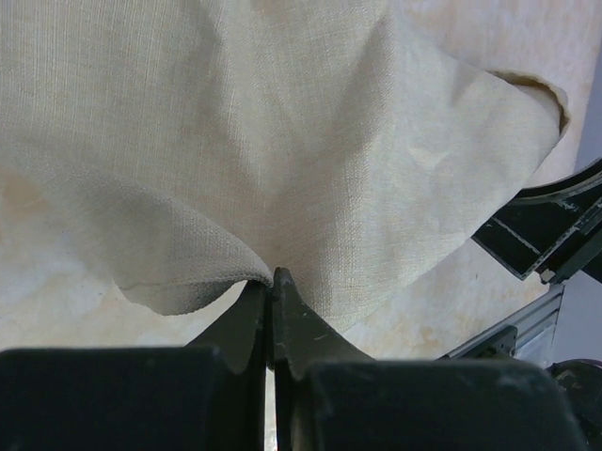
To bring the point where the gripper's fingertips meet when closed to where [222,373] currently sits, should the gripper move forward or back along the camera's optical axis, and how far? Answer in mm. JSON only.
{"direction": "back", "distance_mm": 114}

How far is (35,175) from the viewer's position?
0.510 ft

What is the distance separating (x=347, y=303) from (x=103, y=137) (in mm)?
131

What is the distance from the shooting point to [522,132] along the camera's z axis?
0.997 ft

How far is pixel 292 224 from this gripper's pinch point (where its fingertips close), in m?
0.055

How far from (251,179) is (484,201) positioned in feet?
0.497

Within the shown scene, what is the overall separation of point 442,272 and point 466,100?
187 mm

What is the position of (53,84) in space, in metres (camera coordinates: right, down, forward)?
(-0.101, -0.058, 0.158)

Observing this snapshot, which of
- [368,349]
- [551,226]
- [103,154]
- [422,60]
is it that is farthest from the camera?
[368,349]

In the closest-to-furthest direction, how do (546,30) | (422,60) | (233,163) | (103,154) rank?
(103,154) < (233,163) < (422,60) < (546,30)

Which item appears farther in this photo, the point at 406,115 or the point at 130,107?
the point at 406,115

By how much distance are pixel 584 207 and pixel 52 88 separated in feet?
1.096

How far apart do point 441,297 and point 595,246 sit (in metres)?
0.160

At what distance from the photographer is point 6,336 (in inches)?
6.47

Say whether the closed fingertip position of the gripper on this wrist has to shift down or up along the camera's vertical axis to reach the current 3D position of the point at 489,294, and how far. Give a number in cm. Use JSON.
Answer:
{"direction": "down", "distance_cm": 6.7}

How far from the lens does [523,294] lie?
0.610 meters

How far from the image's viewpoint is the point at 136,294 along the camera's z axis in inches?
5.54

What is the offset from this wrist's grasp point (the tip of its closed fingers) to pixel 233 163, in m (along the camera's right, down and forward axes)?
(-0.025, -0.052, 0.061)

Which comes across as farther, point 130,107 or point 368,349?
point 368,349

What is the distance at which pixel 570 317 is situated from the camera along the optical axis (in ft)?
2.430

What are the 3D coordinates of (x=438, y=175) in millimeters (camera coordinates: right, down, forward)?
(86, -32, 261)

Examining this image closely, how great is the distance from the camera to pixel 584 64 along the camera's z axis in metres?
0.581

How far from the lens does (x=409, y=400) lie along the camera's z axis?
0.031m

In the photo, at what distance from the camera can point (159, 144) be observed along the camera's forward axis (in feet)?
0.636

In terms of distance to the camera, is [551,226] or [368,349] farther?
[368,349]

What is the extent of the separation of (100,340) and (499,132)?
28.9cm

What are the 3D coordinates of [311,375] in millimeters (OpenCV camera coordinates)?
(1, 14, 37)
